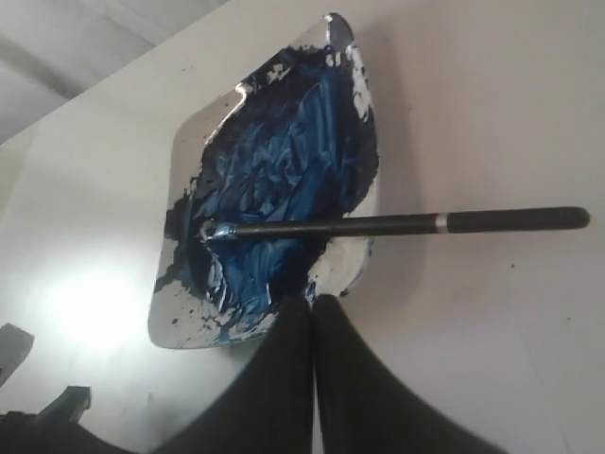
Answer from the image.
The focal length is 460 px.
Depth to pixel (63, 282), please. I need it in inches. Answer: Approximately 24.7 inches.
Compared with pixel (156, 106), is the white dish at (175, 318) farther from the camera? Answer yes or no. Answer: No.
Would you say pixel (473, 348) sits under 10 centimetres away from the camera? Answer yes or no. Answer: No.
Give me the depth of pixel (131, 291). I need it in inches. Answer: Approximately 19.0 inches.
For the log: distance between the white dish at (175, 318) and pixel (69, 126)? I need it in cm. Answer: Approximately 65.0 centimetres.
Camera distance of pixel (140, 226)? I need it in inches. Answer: Approximately 20.4 inches.
